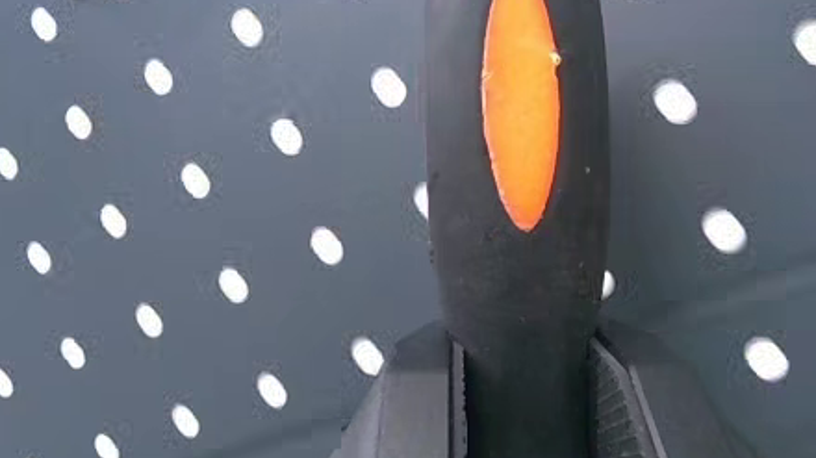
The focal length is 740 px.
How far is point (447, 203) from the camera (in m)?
0.085
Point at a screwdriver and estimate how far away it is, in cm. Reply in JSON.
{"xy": [514, 177], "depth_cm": 8.1}
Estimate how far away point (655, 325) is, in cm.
13.3
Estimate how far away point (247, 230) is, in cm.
15.1
